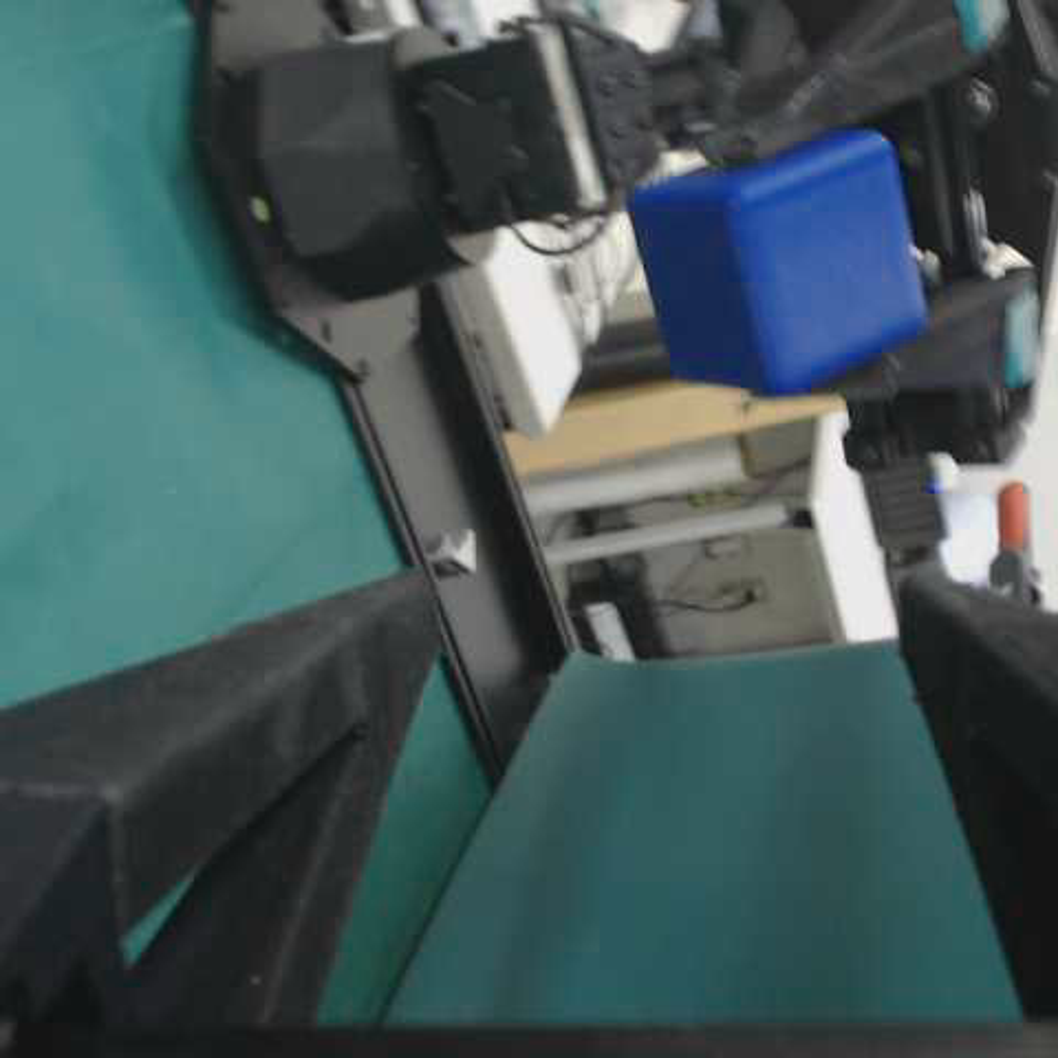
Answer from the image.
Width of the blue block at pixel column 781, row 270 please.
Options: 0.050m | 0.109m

0.050m

